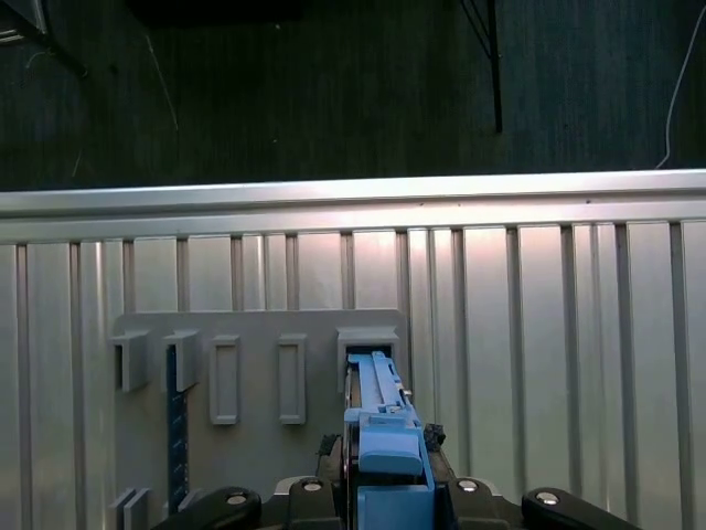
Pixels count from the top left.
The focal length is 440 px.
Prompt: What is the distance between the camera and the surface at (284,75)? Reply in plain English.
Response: In camera coordinates, the surface at (284,75) has a depth of 1150 millimeters.

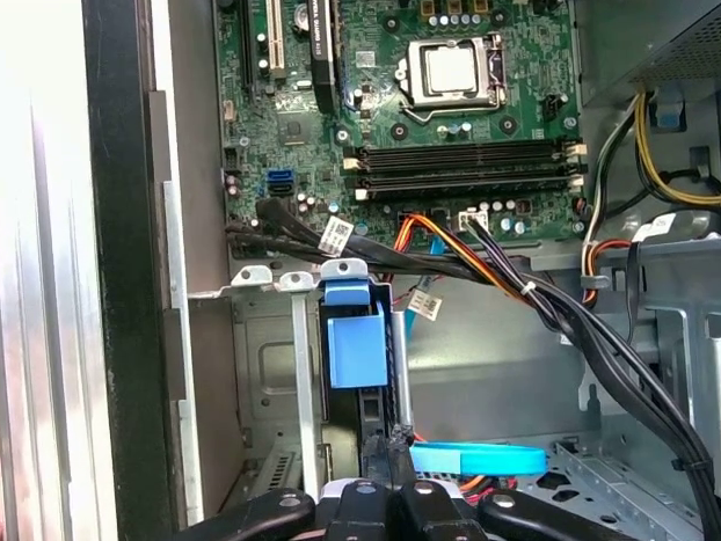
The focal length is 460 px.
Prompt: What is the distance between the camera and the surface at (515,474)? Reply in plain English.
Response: In camera coordinates, the surface at (515,474) has a depth of 167 millimeters.

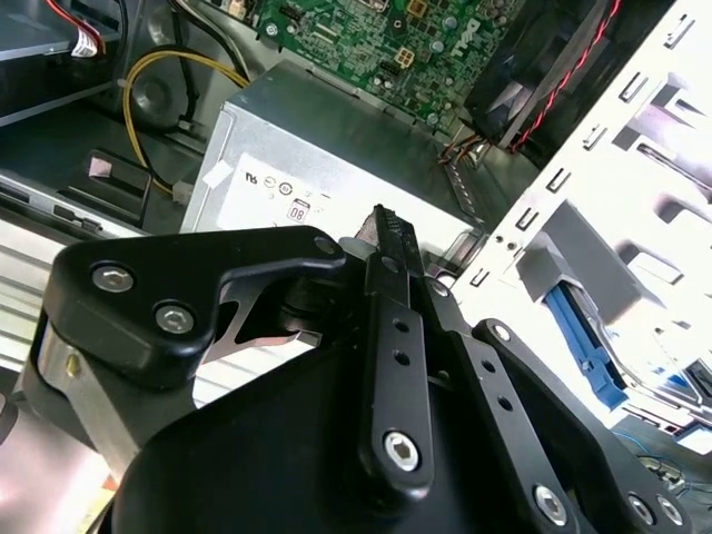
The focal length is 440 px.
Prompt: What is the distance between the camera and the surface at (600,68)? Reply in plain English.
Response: In camera coordinates, the surface at (600,68) has a depth of 176 millimeters.

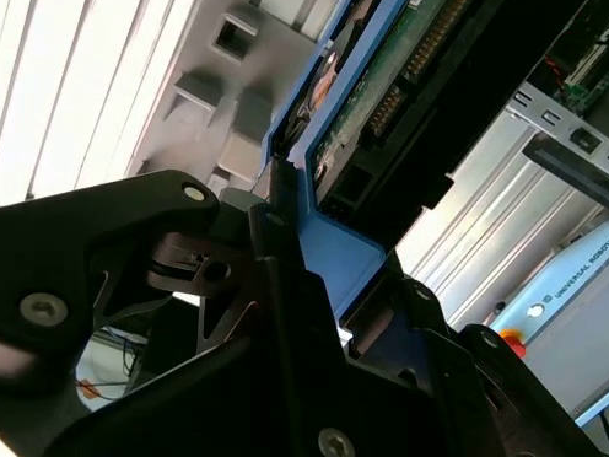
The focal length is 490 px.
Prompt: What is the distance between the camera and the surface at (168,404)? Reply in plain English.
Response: In camera coordinates, the surface at (168,404) has a depth of 66 millimeters.

